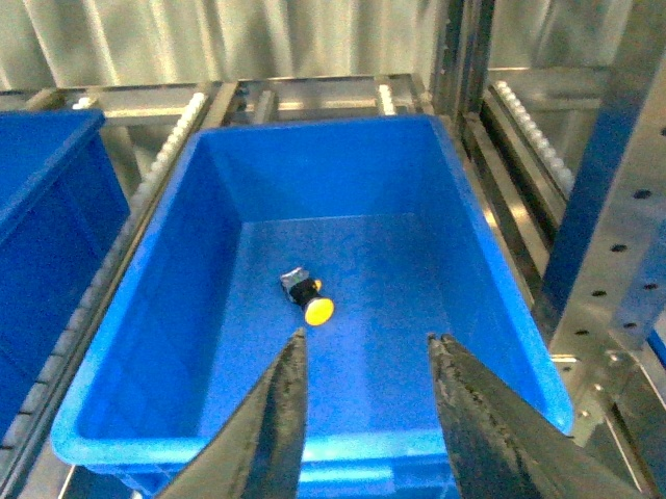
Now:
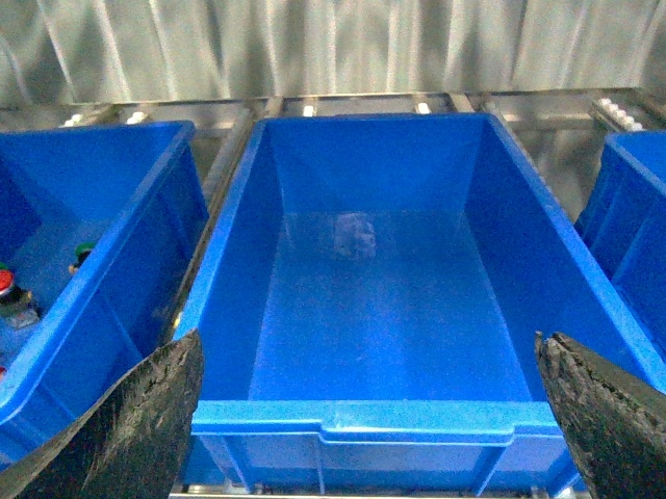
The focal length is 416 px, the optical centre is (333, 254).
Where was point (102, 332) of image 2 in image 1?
out of view
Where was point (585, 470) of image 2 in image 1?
on the gripper
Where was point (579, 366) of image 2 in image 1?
on the gripper
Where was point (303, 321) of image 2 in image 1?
hidden
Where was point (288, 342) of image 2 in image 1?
hidden
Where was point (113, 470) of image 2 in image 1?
on the gripper
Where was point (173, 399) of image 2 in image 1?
on the gripper
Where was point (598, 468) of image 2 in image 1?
on the gripper
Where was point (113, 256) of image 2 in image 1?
out of view
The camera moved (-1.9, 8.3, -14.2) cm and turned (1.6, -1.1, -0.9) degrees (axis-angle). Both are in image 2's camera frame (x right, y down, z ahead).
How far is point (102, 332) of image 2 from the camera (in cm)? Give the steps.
Same point in image 1: out of view, so can't triangulate
Estimated depth ≈ 38.9 cm
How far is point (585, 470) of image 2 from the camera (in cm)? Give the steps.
Same point in image 1: it moves with the camera, so can't triangulate
Estimated depth ≈ 8.6 cm
